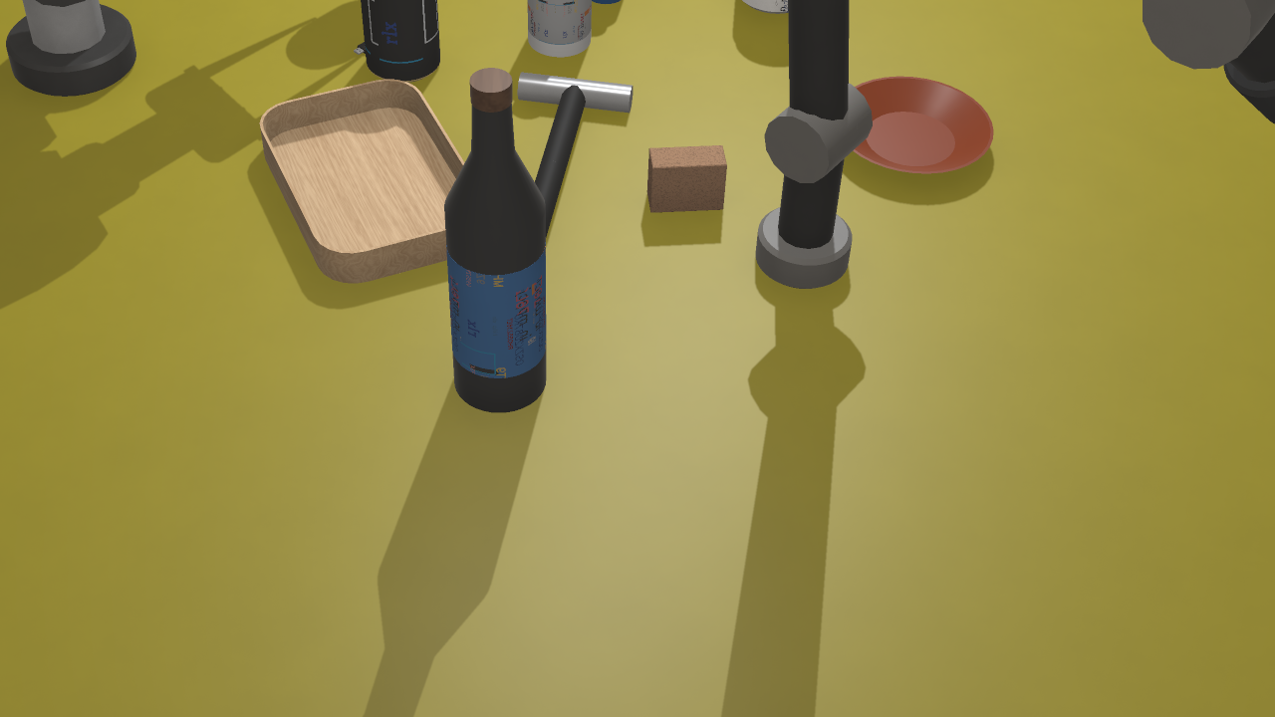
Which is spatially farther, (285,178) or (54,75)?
(54,75)

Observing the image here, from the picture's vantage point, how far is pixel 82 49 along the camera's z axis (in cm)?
169.9

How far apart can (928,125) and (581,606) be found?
674 millimetres

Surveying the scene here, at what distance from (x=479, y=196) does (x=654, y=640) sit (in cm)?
34.7

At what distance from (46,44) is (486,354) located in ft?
2.06

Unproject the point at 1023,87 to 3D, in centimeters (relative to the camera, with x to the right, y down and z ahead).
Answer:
(39.0, -27.4, 176.8)

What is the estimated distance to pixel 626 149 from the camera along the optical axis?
1673mm

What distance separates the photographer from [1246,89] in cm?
104.3

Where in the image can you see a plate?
(922,125)

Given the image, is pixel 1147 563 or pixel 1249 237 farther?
pixel 1249 237

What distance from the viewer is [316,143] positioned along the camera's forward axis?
1.66m

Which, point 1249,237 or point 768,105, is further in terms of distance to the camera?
point 768,105

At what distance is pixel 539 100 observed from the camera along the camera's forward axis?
5.616ft

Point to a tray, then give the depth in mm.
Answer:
[364,177], 1626 mm

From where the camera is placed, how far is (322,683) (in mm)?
1229

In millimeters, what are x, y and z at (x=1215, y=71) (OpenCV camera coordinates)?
(594, -295, 1799)

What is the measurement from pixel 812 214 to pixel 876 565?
1.089 ft

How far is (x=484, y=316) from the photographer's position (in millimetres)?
1347

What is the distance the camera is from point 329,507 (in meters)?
1.34
